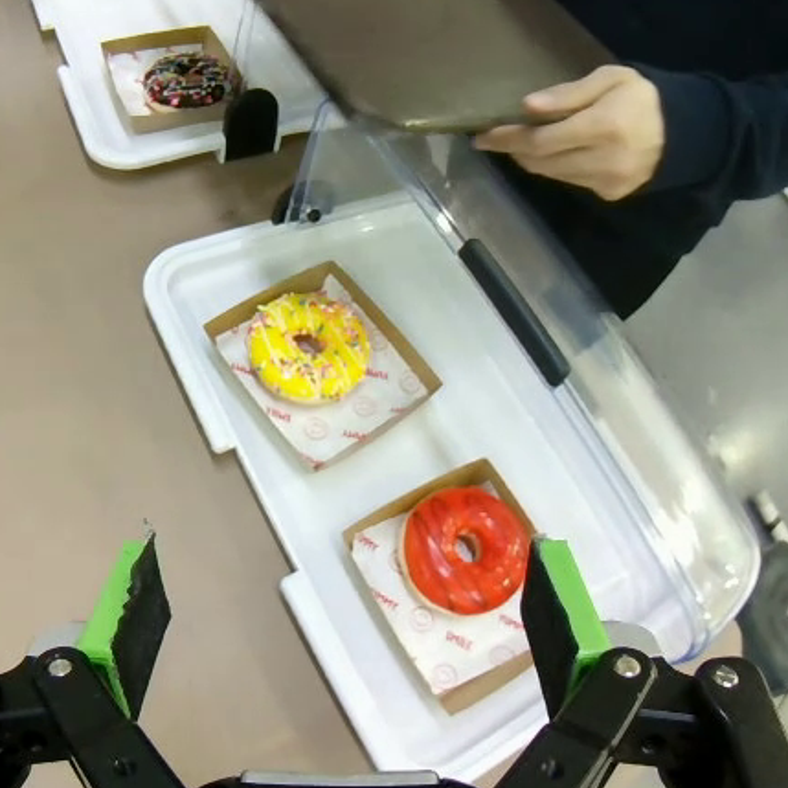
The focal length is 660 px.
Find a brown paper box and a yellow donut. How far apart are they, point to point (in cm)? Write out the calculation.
Brown paper box: at (305, 281), depth ≈ 53.7 cm
Yellow donut: at (305, 338), depth ≈ 50.8 cm
Gap across the image ≈ 4.8 cm
Depth gap = 53.7 - 50.8 = 2.9 cm
Distance = sqrt(gap across the image^2 + depth gap^2) = sqrt(4.8^2 + 2.9^2) = 5.6 cm
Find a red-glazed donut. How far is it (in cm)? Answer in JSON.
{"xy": [458, 520], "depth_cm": 45.1}
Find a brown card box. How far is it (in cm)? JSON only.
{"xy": [472, 474], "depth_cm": 48.0}
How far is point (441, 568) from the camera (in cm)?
43.3
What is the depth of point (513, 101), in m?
0.369
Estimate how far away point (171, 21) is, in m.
0.724
